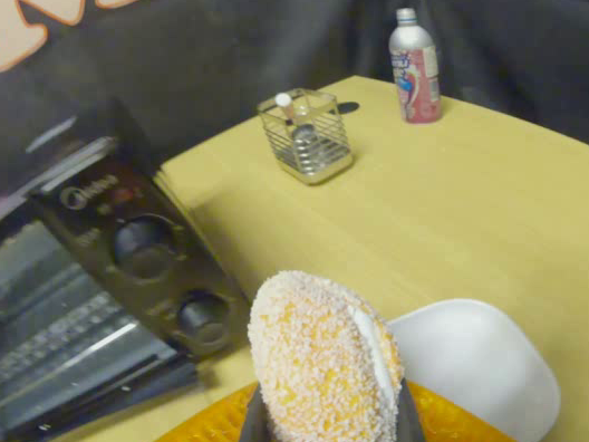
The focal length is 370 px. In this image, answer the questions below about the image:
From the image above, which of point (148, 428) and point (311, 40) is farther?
point (311, 40)

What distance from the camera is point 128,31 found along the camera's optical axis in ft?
1.571

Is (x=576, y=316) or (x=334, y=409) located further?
(x=576, y=316)

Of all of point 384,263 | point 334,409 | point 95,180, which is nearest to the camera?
point 334,409

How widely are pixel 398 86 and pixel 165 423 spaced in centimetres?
49.6

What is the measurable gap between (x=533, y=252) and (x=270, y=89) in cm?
57.0

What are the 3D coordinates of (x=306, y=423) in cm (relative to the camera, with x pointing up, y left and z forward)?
(-7.7, -0.2, 10.5)

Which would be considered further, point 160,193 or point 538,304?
point 538,304

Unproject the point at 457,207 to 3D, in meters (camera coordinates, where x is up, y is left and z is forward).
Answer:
(0.017, -0.150, 0.313)

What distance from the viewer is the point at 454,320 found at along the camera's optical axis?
21.8 cm

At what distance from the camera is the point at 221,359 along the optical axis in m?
0.254

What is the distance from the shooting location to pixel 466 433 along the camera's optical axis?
0.268ft

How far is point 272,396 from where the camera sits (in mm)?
116

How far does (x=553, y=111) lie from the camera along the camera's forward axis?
2.052 feet

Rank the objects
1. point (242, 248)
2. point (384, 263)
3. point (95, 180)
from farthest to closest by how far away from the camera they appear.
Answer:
1. point (242, 248)
2. point (384, 263)
3. point (95, 180)

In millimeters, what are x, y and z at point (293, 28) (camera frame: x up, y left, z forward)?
(418, 13, 603)

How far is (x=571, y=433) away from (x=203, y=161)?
1.936ft

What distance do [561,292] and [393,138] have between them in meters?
0.309

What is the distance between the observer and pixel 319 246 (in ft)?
1.068

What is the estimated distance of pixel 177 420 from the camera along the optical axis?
0.716ft

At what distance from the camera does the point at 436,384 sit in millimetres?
188

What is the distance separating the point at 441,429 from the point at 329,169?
0.346m

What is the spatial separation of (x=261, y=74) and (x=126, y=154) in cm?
55.0
